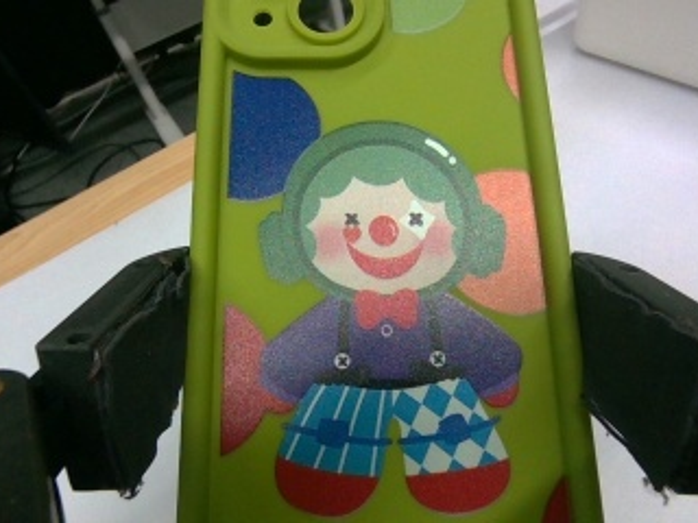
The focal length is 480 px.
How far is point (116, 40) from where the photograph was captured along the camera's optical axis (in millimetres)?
1412

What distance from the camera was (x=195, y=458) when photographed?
7.6cm

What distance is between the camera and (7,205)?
142.8 cm

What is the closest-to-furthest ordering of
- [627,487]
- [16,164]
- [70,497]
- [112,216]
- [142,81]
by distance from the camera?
[627,487] < [70,497] < [112,216] < [142,81] < [16,164]

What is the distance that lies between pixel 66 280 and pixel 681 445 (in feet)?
1.173

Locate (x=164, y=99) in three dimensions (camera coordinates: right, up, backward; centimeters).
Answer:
(-69.8, 61.5, -176.5)

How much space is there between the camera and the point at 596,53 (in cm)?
37.2

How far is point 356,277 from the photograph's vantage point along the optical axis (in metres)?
0.084

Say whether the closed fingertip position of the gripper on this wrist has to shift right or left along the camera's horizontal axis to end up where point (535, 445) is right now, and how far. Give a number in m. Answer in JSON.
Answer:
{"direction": "right", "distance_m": 0.025}

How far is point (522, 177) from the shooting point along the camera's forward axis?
8.9 cm

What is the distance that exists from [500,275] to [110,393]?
0.213ft

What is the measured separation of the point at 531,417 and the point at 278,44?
3.28 inches

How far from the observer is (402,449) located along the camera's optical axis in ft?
0.257

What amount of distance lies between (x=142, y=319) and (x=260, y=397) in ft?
0.078

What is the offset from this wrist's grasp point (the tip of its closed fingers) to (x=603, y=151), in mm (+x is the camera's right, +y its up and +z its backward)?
(160, 80, -199)

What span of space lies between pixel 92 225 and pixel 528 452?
15.27 inches

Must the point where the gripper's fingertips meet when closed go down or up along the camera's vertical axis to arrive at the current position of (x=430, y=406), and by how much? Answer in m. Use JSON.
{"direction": "down", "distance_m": 0.017}

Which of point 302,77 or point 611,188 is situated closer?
point 302,77

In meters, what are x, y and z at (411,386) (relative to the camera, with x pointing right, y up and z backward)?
(0.010, -0.021, -0.081)

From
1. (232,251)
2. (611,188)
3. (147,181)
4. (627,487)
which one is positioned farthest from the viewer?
(147,181)

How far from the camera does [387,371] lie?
81 mm

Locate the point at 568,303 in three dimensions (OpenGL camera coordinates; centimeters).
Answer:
(3.8, -0.7, -8.4)

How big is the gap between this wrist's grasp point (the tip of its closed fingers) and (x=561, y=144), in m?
0.266

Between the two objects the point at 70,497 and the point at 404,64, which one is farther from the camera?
the point at 70,497

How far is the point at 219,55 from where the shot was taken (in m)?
0.092
